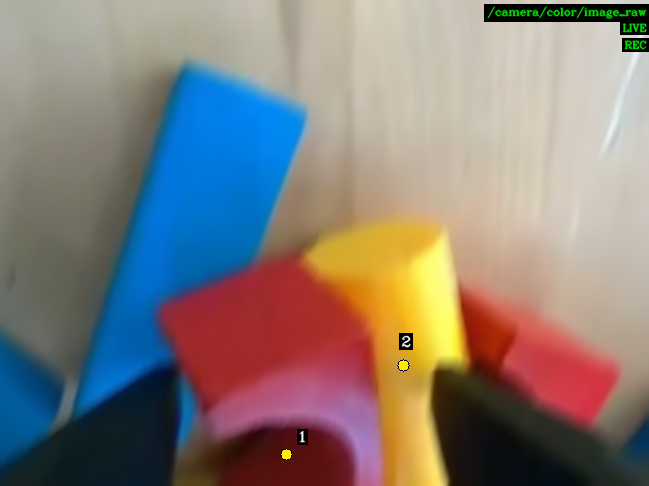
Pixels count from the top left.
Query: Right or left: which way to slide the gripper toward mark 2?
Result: Right
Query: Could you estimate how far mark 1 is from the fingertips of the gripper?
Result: About 2.8 cm
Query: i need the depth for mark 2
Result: About 10.7 cm
